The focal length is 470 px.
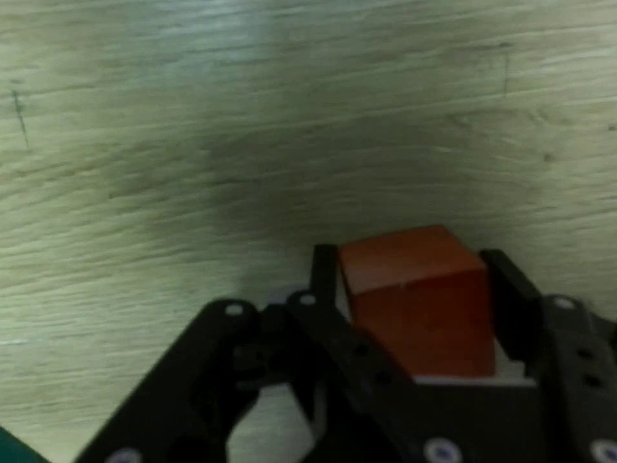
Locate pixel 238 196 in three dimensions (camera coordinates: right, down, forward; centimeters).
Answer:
(-2.4, -1.2, 16.4)

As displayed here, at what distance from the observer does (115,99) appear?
15.2 centimetres

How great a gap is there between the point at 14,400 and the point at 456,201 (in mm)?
184

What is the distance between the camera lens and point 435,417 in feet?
0.247

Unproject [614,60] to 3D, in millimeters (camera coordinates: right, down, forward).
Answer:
(102, -57, 157)

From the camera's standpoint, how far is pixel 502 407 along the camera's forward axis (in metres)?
0.089

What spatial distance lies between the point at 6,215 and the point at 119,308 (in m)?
0.049

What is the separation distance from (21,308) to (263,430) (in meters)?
0.104

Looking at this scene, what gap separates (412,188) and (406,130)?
0.067ft

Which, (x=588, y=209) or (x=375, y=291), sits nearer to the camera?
(x=375, y=291)

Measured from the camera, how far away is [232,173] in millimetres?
161

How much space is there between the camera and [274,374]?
0.118 meters

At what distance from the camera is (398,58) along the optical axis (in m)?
0.153

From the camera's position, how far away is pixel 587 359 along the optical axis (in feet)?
0.308

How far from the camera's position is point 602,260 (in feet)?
0.593

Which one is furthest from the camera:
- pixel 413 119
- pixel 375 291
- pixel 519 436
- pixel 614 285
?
pixel 614 285

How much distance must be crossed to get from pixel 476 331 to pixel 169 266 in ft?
0.348

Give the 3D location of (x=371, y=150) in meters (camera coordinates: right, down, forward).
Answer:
(0.022, -0.028, 0.162)

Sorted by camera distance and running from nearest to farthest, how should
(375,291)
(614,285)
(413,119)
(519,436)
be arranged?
(519,436) → (375,291) → (413,119) → (614,285)

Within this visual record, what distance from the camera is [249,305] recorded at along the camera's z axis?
117mm

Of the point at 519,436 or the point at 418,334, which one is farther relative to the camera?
the point at 418,334

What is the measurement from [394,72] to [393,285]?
70 mm
